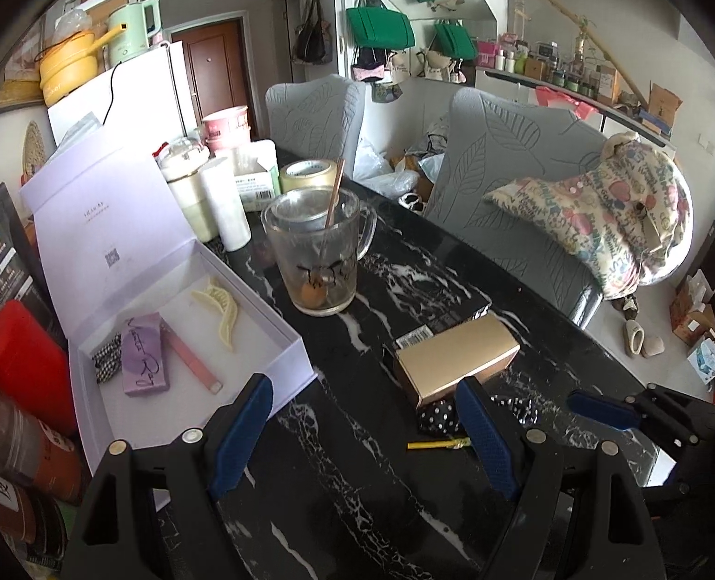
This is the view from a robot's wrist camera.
As the crow flies, the pink flat strip at (191,361) to the spot at (186,102) is 921 millimetres.
Looking at the pink flat strip at (191,361) and the spot at (210,463), the one further back is the pink flat strip at (191,361).
The open lilac cardboard gift box at (288,354) has a depth from the camera of 199 millimetres.
The estimated distance from the purple card-like packet at (144,358) to the open lilac cardboard gift box at (288,354) is 168 millimetres.
Going straight from the spot at (451,509) to the spot at (598,356) covers 235 millimetres.
The spot at (186,102) sits 672 millimetres from the camera.
